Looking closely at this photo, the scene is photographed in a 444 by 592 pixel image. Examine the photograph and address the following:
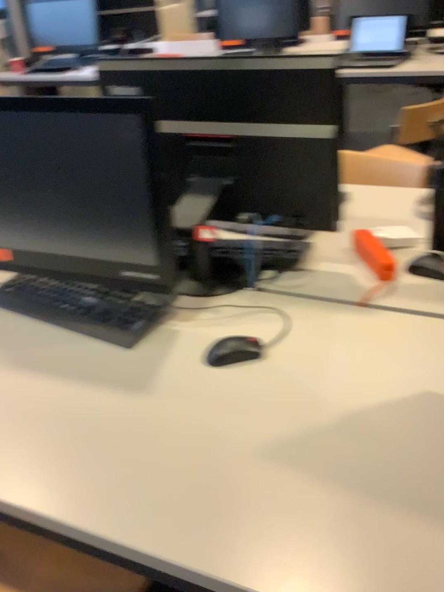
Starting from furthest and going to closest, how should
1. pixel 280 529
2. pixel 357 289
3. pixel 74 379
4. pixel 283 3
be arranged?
pixel 283 3, pixel 357 289, pixel 74 379, pixel 280 529

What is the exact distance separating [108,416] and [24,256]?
0.57 metres

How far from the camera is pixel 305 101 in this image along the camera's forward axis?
4.47ft

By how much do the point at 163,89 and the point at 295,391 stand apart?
0.75 m

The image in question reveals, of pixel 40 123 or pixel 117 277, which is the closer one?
pixel 40 123

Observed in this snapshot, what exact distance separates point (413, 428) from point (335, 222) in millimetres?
791

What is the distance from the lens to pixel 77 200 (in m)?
1.35

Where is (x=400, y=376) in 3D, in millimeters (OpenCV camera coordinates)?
(310, 138, 1149)

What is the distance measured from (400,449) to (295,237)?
752 mm

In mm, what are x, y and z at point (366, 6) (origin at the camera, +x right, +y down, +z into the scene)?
(863, -1725, 3862)

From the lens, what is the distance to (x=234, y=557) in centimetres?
85

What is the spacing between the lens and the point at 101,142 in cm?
126

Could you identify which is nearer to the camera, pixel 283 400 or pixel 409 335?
pixel 283 400

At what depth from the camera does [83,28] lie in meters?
4.88

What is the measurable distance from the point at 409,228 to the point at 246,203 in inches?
17.3

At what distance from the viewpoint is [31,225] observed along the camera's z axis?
1.41 meters

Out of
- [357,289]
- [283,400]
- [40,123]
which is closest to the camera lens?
[283,400]

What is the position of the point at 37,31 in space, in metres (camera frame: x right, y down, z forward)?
(-1.37, -1.97, 4.82)

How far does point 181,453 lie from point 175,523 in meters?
0.14

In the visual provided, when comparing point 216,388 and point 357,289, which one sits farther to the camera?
point 357,289

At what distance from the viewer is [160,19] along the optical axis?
488 centimetres

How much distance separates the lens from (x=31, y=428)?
1118 mm

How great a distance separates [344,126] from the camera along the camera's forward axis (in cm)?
136
